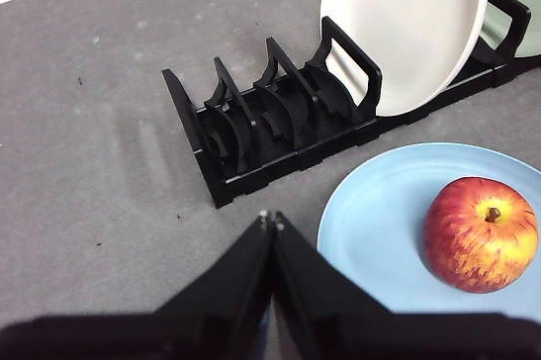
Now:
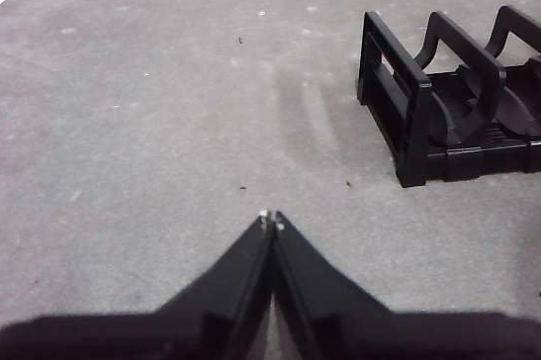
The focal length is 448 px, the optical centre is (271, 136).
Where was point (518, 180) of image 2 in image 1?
[296, 178]
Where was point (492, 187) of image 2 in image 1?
[277, 190]
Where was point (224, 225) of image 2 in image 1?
[88, 282]
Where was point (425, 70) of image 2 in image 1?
[237, 81]
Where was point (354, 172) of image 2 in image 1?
[183, 204]
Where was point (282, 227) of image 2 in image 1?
on the gripper
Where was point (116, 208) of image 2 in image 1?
[3, 291]
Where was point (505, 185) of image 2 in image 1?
[287, 186]
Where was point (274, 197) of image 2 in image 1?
[123, 246]
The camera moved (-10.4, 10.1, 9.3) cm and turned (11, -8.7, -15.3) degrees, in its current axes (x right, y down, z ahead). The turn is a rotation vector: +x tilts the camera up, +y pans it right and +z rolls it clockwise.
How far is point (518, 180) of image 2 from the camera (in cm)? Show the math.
Same point in image 1: (296, 178)
Lens distortion: small
With the camera's turn undone = (296, 178) rotated by (-11, 8.7, 15.3) degrees = (342, 283)
Parallax in x = 342 − 518 = -176 px
Pixels from centre = 342 − 271 = 71 px
Depth = (focal length × move right − pixels from centre × move ahead) / parallax = (448 × (-10.4) − 71 × 9.3) / (-176) = (-4659.2 − 660.3) / (-176) = -5319.5 / (-176) = 30.2 cm
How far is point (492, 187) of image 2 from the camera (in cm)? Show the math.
Same point in image 1: (277, 190)
Lens distortion: small
With the camera's turn undone = (277, 190) rotated by (-11, 8.7, 15.3) degrees = (320, 290)
Parallax in x = 320 − 492 = -172 px
Pixels from centre = 320 − 271 = 49 px
Depth = (focal length × move right − pixels from centre × move ahead) / parallax = (448 × (-10.4) − 49 × 9.3) / (-172) = (-4659.2 − 455.7) / (-172) = -5114.9 / (-172) = 29.7 cm
